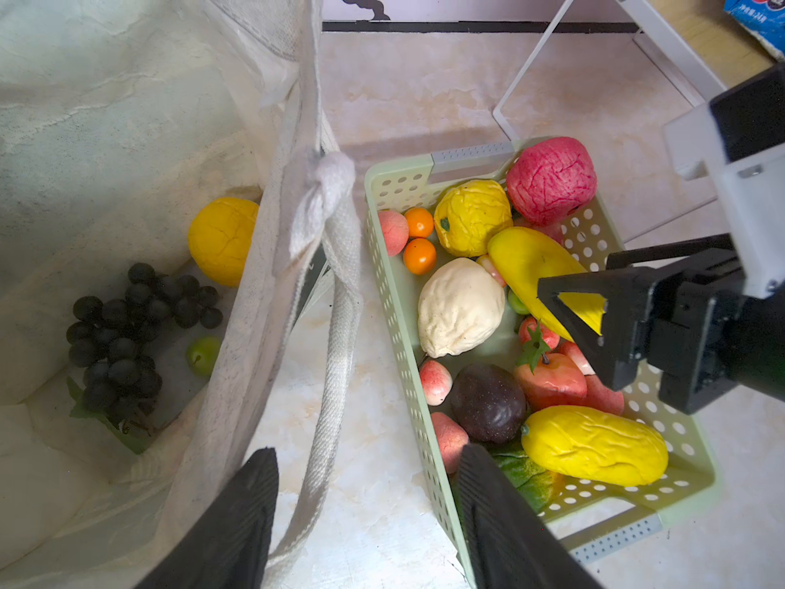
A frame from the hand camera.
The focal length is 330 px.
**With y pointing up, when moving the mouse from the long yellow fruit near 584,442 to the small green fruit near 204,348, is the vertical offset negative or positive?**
positive

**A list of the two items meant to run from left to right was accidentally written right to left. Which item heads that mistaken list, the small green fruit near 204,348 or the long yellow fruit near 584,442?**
the long yellow fruit

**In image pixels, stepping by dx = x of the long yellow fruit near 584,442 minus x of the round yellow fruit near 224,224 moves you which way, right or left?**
right

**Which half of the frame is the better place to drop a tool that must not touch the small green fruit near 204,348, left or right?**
right

